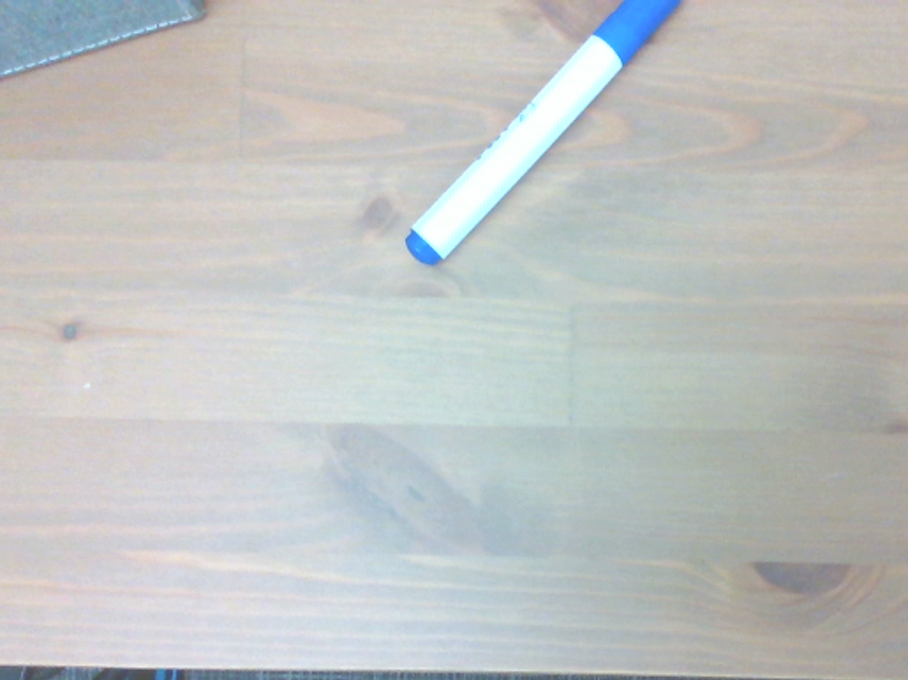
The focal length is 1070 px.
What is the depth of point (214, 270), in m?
0.382
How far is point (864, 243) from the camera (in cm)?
38.0
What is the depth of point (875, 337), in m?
0.379
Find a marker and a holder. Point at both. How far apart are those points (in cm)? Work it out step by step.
Marker: pixel (529, 133), depth ~ 36.7 cm
Holder: pixel (89, 27), depth ~ 36.7 cm
Difference across the image ~ 15.4 cm
Depth difference = 36.7 - 36.7 = 0.0 cm
Distance = sqrt(difference across the image**2 + depth difference**2) = sqrt(15.4**2 + 0.0**2) = 15.4 cm
